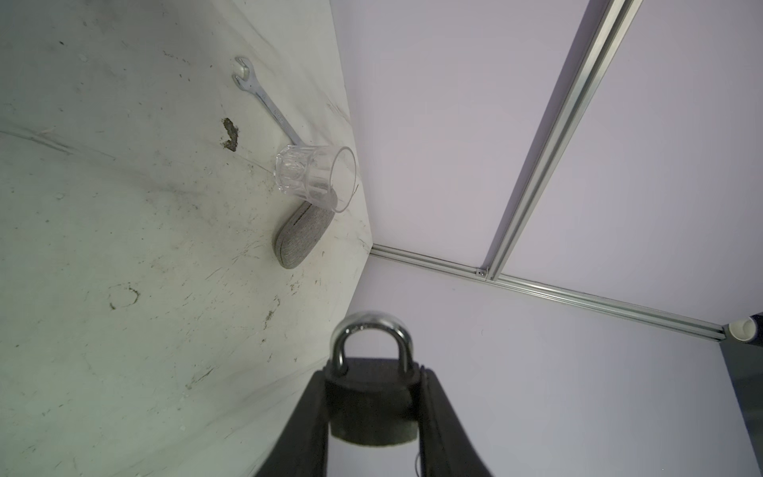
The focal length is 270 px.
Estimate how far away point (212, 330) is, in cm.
31.4
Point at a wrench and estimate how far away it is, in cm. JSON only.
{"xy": [247, 83], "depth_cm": 28.9}
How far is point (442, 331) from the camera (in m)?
0.77
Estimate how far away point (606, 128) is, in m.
0.42
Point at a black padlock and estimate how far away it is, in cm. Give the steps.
Location: (372, 386)
Edge pixels: (372, 312), (372, 445)
Span in the image = 445 - 312 = 133 px
True span ≈ 4.1 cm
Distance from the camera = focal length · true span / span in the image = 270 · 4.1 / 133 = 8.3 cm
